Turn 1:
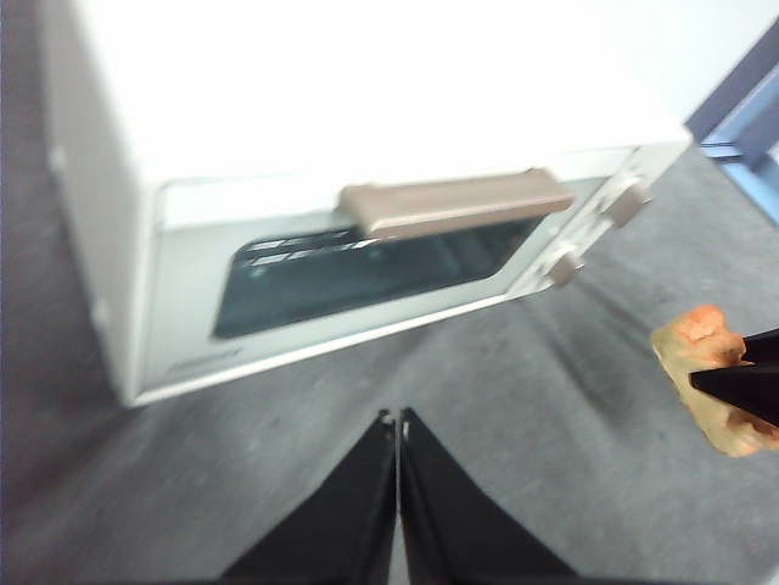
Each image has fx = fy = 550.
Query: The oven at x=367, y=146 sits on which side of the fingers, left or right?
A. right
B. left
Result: B
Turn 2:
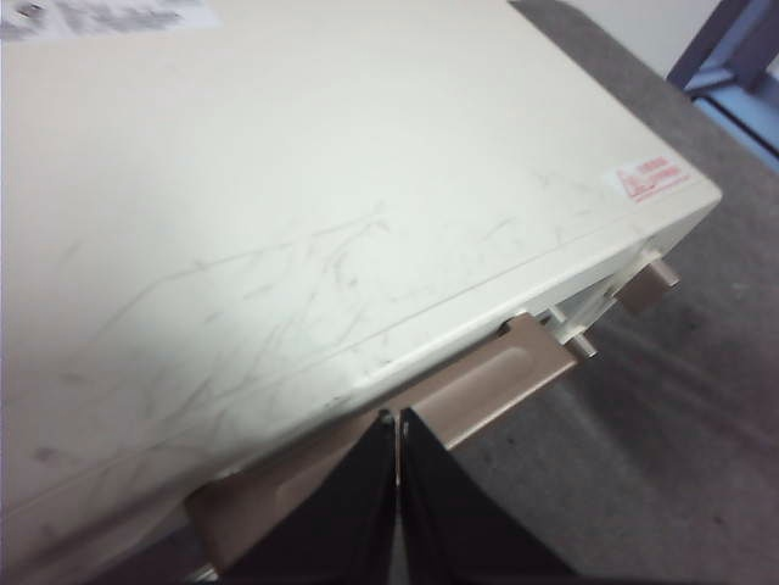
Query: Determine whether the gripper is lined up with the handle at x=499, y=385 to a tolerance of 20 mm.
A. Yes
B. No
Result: B
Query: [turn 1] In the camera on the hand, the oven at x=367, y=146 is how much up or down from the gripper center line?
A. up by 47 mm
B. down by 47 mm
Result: A
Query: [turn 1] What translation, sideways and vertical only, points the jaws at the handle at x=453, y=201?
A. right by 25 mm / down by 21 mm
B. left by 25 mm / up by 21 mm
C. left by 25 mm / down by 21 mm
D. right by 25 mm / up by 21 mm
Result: D
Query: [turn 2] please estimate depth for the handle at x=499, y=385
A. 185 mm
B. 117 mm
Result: A
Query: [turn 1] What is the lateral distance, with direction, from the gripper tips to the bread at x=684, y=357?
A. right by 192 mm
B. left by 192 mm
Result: A
